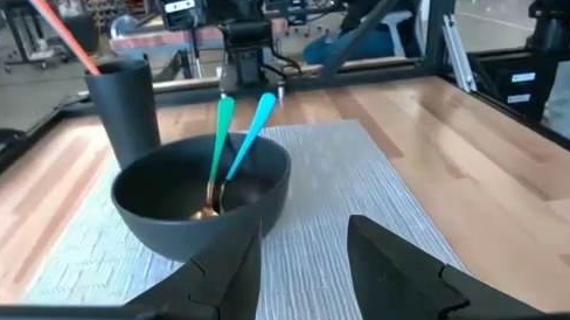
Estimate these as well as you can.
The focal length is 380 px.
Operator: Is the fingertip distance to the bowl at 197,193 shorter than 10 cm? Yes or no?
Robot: no
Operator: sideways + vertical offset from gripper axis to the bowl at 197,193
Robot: 9.3 cm left, 10.3 cm down
